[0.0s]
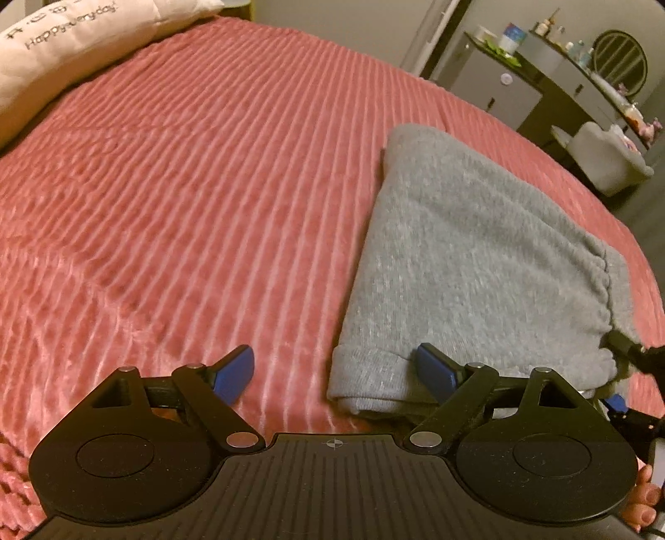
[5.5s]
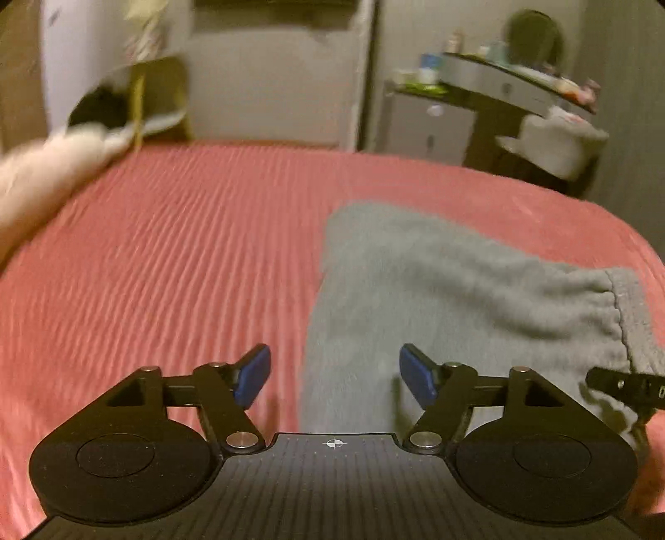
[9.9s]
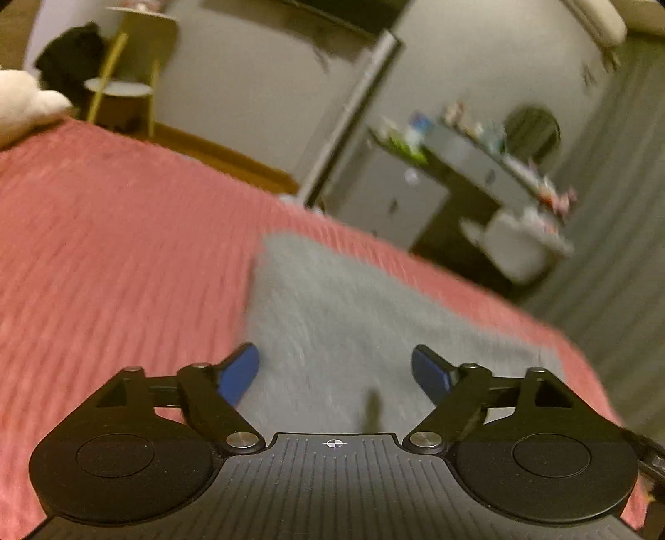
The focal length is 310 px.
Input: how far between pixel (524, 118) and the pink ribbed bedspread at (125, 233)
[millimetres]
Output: 2329 millimeters.
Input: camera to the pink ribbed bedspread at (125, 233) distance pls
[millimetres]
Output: 263 millimeters.
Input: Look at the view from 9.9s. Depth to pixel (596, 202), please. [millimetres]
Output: 1446 millimeters.
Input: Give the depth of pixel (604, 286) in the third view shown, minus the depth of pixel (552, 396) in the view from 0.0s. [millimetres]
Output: 1163 millimeters.
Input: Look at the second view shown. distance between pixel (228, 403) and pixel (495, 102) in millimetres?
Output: 1829 millimeters.
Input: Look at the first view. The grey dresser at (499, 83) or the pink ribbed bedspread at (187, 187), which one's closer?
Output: The pink ribbed bedspread.
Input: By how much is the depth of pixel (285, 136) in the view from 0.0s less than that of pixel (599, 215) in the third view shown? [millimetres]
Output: 1083 millimeters.
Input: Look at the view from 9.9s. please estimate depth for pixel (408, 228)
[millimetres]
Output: 1579 millimeters.
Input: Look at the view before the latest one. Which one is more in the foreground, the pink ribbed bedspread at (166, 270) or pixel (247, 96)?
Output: The pink ribbed bedspread at (166, 270).
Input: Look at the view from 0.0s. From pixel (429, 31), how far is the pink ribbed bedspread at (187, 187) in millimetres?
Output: 1878 millimeters.
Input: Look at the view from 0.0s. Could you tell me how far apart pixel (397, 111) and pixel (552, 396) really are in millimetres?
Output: 451 millimeters.
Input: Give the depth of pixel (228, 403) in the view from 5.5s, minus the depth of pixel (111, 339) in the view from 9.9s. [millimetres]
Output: -106 millimeters.
